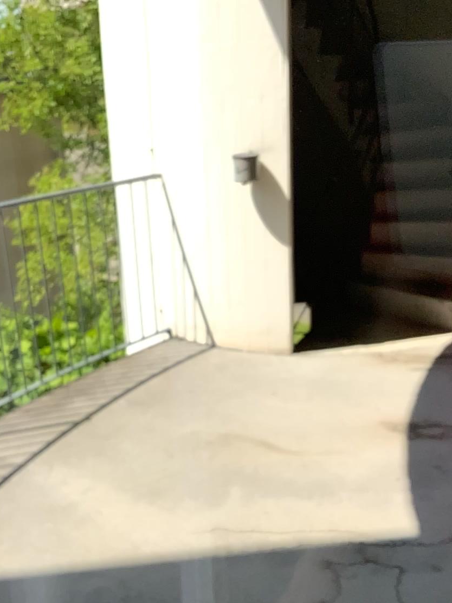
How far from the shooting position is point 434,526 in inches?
43.5

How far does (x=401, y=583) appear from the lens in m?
1.15

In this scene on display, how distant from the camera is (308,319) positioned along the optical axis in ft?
7.57

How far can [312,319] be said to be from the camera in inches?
91.0

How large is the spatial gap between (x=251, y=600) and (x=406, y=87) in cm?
141

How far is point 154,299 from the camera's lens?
1089mm

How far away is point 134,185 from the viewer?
104cm

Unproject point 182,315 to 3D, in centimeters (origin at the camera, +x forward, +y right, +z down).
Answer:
(113, -6, 2)

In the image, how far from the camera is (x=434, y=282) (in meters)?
1.14

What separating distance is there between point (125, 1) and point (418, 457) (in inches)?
26.2

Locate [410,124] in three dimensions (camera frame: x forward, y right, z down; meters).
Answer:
(0.92, 0.19, -0.18)

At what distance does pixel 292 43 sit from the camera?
2237mm

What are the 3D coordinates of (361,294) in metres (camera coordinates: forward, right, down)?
(1.22, 0.19, -0.01)

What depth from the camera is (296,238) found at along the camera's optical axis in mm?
2311
